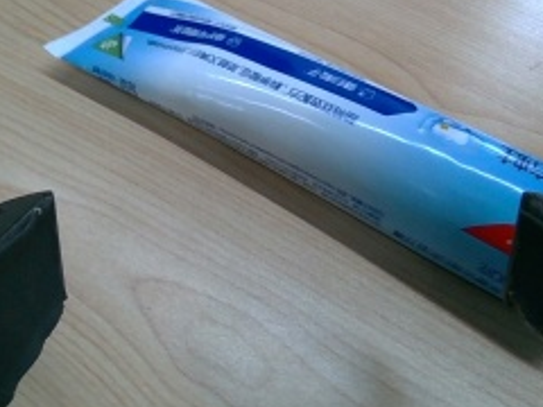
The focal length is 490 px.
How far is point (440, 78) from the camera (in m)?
0.193
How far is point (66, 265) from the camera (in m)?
0.141
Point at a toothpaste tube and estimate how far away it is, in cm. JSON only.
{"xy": [424, 177], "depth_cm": 12.8}
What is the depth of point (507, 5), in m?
0.222
